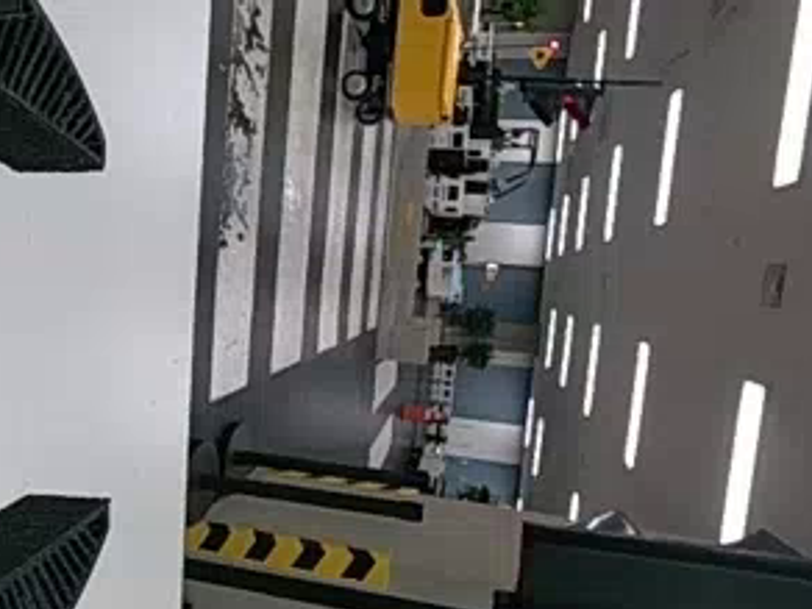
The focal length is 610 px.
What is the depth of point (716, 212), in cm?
445.3
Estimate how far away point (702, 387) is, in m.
4.389
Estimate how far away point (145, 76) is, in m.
0.442
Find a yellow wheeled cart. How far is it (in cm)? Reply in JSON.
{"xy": [426, 62], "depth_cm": 388.0}
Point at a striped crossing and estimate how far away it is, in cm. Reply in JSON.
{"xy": [287, 265], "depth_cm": 323.7}
